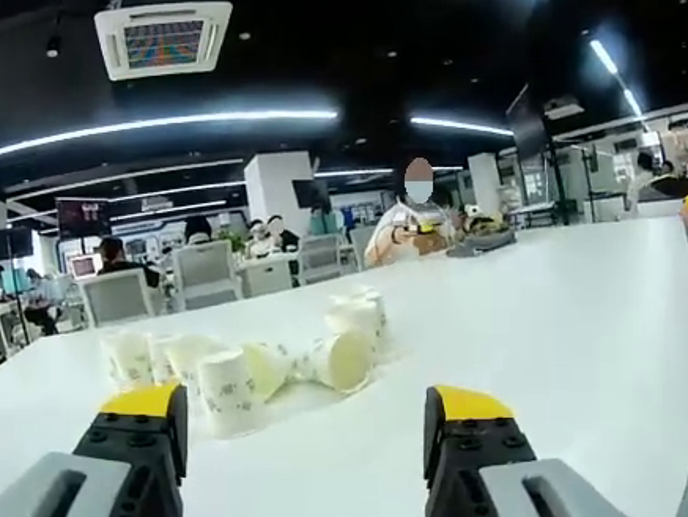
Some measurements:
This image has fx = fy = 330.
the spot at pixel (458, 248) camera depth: 1.27 m.
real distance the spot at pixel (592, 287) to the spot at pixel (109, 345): 0.84 m.
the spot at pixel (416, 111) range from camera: 4.73 m.
